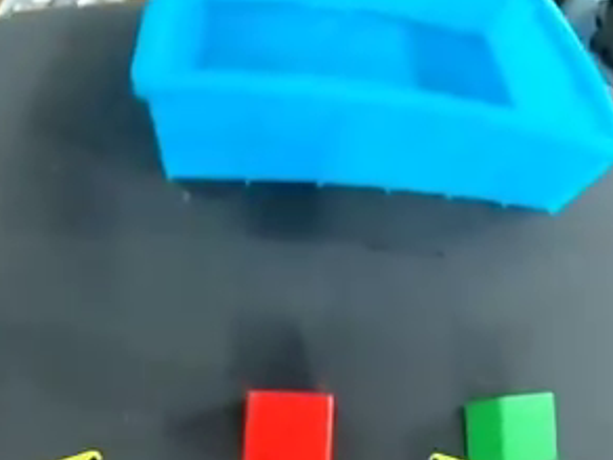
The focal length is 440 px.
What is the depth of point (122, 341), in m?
0.179
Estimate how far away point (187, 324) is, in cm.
18.3
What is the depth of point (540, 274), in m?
0.205
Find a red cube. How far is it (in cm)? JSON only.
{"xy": [288, 435], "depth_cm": 14.5}
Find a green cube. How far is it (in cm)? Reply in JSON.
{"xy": [511, 431], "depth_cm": 15.0}
